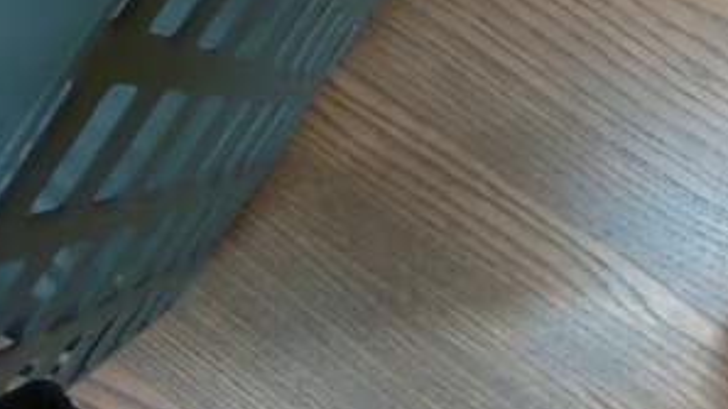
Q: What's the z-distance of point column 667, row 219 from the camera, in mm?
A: Around 327 mm.
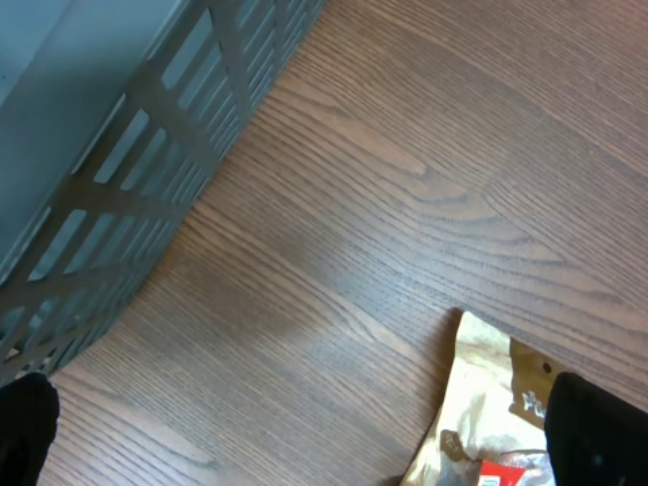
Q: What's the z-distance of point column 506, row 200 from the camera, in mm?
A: Around 352 mm.
